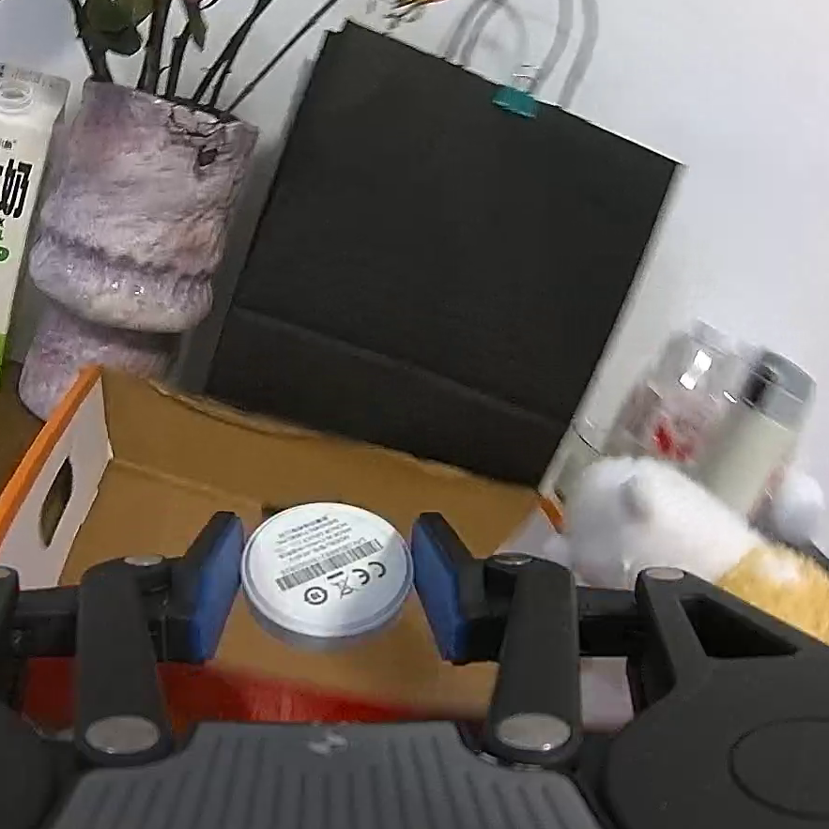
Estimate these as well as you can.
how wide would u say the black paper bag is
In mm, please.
roughly 251 mm
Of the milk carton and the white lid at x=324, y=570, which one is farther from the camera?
the milk carton
